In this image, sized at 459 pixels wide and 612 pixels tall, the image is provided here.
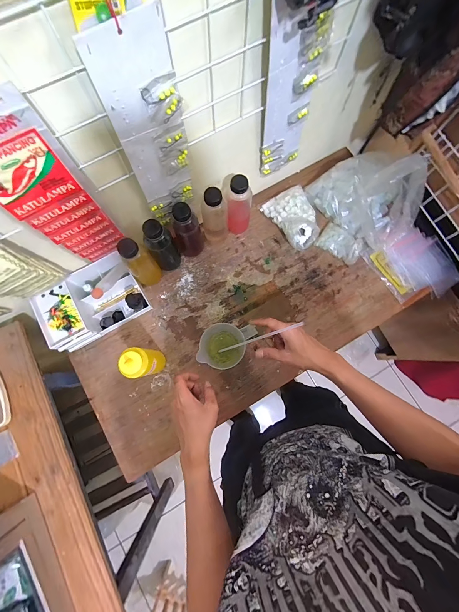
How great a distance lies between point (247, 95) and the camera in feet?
1.529

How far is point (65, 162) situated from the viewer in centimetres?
35.9

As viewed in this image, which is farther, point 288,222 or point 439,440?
point 288,222

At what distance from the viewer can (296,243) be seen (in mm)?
731

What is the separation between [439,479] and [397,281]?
57.6 cm

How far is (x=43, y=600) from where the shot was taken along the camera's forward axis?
46.0 cm

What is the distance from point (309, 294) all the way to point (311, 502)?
0.512 m

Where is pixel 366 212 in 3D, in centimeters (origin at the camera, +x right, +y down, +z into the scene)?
(35.0, -23.9, 68.3)

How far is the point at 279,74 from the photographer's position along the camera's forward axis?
430mm

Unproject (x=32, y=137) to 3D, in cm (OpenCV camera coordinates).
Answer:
(-22.9, -19.6, 31.0)

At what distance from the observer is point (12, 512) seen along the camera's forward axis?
1.609 ft

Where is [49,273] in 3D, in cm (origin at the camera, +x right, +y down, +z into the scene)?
(-35.9, -6.5, 53.1)

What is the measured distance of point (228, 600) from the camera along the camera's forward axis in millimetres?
249

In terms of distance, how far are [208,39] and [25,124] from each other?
254 millimetres

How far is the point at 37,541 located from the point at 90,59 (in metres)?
0.768

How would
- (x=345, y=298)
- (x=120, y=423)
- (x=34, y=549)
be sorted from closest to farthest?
1. (x=34, y=549)
2. (x=120, y=423)
3. (x=345, y=298)

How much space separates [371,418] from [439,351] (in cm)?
75.3

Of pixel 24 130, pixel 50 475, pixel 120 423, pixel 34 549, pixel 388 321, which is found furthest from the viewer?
pixel 388 321

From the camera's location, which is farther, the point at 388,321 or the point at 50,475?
the point at 388,321

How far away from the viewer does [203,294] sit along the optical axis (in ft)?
2.375

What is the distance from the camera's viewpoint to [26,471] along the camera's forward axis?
1.824ft

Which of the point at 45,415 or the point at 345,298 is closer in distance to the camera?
the point at 45,415

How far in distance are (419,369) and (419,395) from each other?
0.158 m
